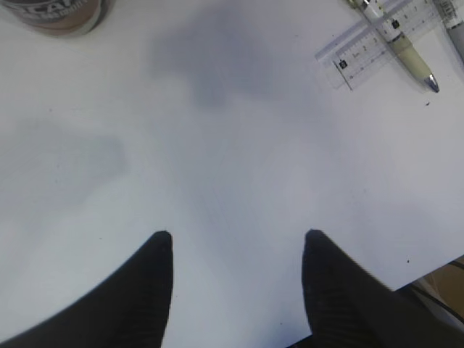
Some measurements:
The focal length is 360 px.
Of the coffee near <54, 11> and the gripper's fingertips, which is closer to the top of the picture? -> The coffee near <54, 11> is nearer the top of the picture than the gripper's fingertips.
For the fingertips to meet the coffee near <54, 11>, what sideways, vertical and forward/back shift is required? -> Move 9.2 centimeters left, 7.9 centimeters up and 9.4 centimeters forward.
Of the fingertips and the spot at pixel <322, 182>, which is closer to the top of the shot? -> The spot at pixel <322, 182> is nearer the top of the shot than the fingertips.
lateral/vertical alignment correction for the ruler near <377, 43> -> Translate 10.5 centimeters right and 5.9 centimeters up.
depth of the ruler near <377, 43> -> The depth is 26.8 centimeters.
